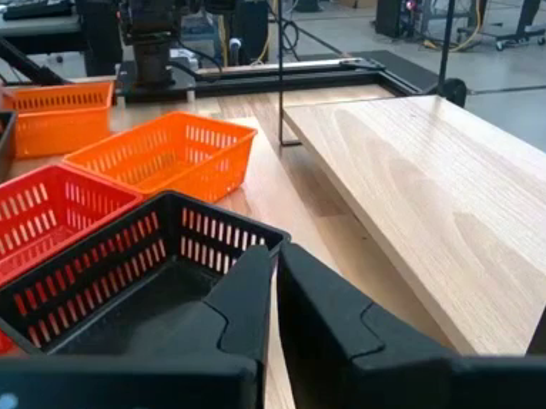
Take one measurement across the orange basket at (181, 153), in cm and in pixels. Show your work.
True size ≈ 16.7 cm
Opposite edges: (87, 147), (247, 162)
Size in pixels = √((247 − 87)² + (162 − 147)²) = 161 px
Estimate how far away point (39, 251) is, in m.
0.403
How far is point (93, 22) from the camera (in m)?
1.123
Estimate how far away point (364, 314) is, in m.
0.069
